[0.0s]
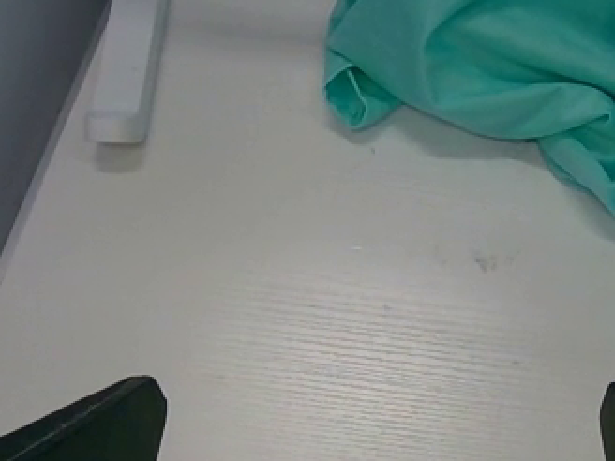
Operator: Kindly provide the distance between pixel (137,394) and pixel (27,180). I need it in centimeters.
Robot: 39.7
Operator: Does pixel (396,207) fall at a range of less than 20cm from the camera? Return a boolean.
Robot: false
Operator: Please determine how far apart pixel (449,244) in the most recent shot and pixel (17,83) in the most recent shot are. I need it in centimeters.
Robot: 28.8
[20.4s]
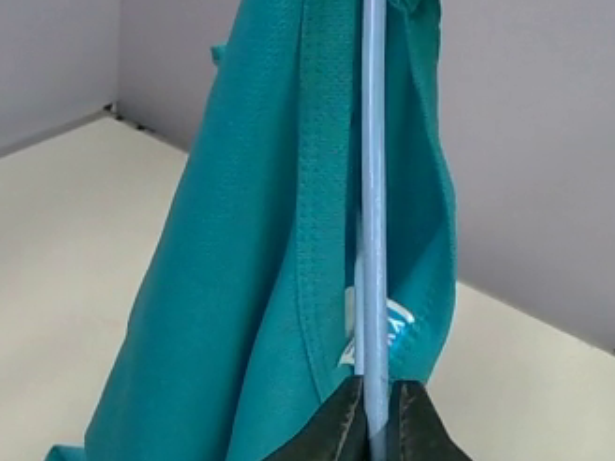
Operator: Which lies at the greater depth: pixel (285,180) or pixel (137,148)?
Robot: pixel (137,148)
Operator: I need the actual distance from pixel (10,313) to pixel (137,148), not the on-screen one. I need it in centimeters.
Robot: 29.2
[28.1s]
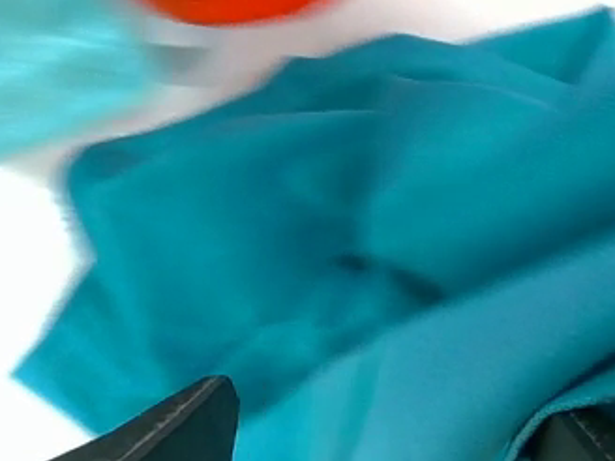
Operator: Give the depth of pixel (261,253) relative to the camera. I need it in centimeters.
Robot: 29.0
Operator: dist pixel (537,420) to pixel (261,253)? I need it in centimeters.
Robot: 17.8
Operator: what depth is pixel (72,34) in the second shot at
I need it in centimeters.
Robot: 82.7
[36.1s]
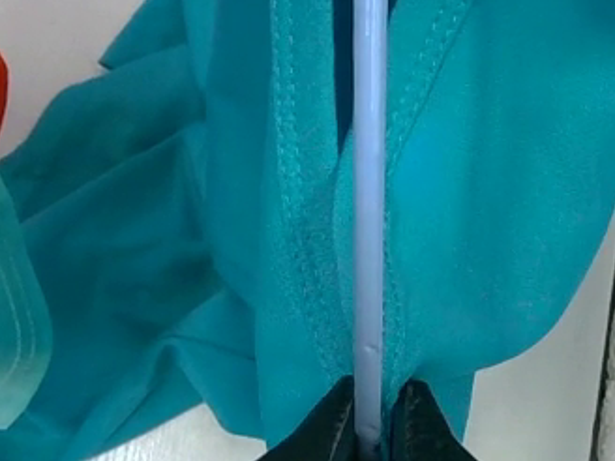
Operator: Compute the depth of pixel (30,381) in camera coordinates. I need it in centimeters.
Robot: 28.2
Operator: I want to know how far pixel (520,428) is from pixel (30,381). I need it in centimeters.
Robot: 26.5
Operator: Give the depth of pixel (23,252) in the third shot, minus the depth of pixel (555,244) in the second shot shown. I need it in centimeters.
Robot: -41.6
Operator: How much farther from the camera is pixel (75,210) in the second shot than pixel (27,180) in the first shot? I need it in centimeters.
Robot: 20.4
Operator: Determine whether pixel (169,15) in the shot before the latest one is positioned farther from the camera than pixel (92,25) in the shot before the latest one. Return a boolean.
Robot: true
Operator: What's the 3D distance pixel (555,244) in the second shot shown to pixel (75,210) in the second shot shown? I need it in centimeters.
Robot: 46.1
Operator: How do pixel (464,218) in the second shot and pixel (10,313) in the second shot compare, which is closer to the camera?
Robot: pixel (10,313) in the second shot
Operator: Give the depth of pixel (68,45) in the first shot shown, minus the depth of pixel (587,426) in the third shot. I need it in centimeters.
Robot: 44.2
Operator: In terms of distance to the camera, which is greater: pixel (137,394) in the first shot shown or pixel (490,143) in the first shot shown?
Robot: pixel (490,143) in the first shot shown
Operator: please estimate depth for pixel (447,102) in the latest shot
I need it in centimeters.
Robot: 15.4
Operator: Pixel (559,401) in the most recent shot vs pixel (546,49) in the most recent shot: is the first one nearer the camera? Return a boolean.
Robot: false
